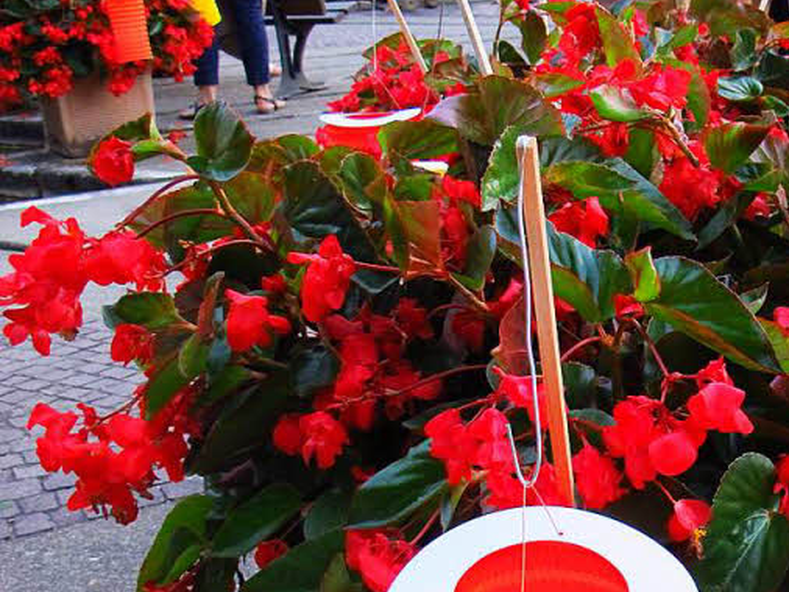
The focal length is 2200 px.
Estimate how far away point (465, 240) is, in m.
1.381
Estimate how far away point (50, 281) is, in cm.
137.4
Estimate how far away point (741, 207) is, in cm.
147.8
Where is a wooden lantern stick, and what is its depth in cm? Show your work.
Location: (544, 310)
Opposite edges: (526, 139), (571, 505)
Size in the image = sqrt((571 - 526)^2 + (505 - 139)^2) = 369 px
Actual size: about 18.4 cm
Distance from the camera = focal length * actual size / size in the image = 2200 * 18.4 / 369 = 109.7 cm
